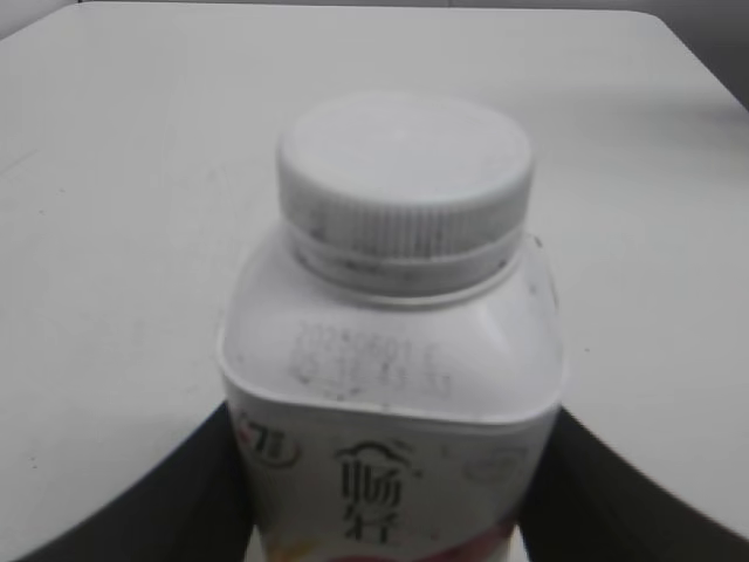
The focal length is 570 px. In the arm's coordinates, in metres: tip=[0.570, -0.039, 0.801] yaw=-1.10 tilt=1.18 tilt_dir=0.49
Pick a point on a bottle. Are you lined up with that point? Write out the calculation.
Bottle: at (393, 397)
Spot straight below the gripper: (387, 431)
Gap right in the picture: about 0.001 m
Gap up in the picture: about -0.020 m (measured in the arm's xy plane; from this camera angle, the point appears above the landing spot)
Picture right, in the arm's axes = (cos(yaw), sin(yaw)) = (cos(-1.10), sin(-1.10)) = (0.454, -0.891)
Picture up, in the arm's axes = (-sin(yaw), cos(yaw)) = (0.891, 0.454)
Move = gap right * picture right + gap up * picture up = 0.001 * (0.454, -0.891) + (-0.020) * (0.891, 0.454) = (-0.017, -0.010) m
Target = tip + move = (0.570, -0.039) + (-0.017, -0.010) = (0.553, -0.049) m
Distance to move = sqrt((-0.017)^2 + (-0.010)^2) = 0.01972 m
Lined up (within 0.02 m)? 0.01972 < 0.02, so yes
